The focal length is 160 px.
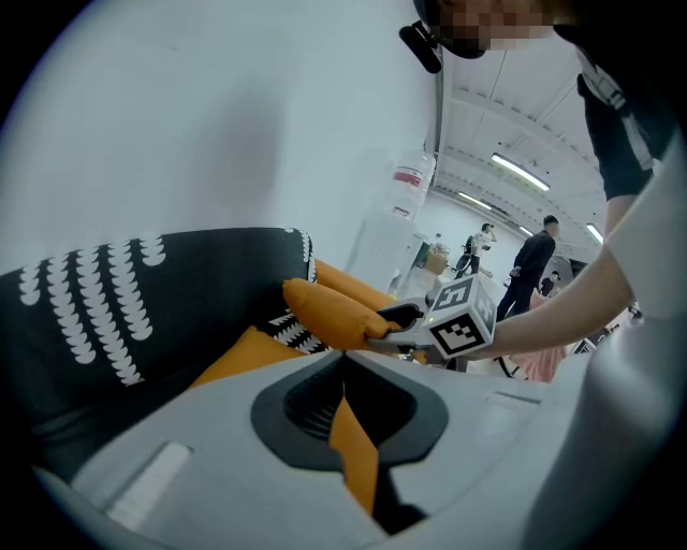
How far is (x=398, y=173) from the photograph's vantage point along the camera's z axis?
95.7cm

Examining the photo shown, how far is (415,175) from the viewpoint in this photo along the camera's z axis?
2.965 feet

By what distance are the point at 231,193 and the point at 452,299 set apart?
0.499 m

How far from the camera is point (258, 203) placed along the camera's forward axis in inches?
16.25

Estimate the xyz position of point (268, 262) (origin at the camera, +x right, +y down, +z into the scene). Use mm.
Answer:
(-223, -32, 456)

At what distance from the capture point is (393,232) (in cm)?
104.0

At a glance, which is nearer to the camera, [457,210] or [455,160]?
[455,160]

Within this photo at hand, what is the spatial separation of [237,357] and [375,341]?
0.267m

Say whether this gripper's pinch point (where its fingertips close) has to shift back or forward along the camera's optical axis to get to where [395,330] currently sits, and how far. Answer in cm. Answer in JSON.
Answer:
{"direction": "forward", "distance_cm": 13.4}

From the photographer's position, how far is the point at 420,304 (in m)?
0.264

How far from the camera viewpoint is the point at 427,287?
9.317 feet

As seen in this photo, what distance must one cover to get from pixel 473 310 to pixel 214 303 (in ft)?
1.547

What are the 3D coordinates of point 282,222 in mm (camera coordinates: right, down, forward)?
(-212, -176, 530)

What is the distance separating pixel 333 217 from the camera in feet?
2.616

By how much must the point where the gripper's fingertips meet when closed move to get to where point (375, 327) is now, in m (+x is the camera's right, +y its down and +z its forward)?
(0.044, 0.036, 0.149)

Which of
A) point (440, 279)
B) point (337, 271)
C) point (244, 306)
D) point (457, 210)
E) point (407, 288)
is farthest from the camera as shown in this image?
point (457, 210)

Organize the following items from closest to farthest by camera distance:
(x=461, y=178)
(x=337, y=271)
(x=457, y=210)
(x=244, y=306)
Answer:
(x=244, y=306) → (x=337, y=271) → (x=461, y=178) → (x=457, y=210)

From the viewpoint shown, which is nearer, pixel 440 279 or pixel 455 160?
pixel 440 279

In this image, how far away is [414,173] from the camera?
35.46 inches

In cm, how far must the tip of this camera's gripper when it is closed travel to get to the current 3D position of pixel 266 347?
30.3

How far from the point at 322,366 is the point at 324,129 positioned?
26.92 inches

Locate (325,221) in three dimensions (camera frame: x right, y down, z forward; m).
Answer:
(-0.087, -0.250, 0.758)

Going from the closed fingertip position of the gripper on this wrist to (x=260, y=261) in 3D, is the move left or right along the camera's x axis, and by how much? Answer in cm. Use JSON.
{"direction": "left", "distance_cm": 24.5}

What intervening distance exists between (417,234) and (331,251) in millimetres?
1448

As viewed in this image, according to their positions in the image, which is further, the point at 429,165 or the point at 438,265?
the point at 438,265

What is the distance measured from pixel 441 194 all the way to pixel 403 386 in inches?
251.63

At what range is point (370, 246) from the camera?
1.136 m
